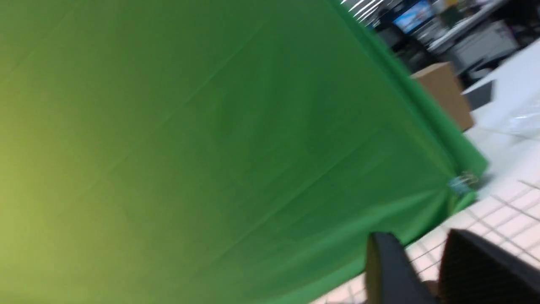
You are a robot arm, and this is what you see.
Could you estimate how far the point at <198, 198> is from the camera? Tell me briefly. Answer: The range from the camera to the point at <198, 198> is 69.6 centimetres.
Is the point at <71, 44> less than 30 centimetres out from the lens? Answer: No.
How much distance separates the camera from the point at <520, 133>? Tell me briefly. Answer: The point at <520, 133> appears at a camera distance of 82.2 centimetres.
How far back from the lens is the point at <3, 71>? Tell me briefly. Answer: The range from the camera to the point at <3, 71> is 67.2 centimetres.
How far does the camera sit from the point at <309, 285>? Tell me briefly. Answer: From where the picture was taken, the point at <309, 285> is about 72.7 centimetres away.
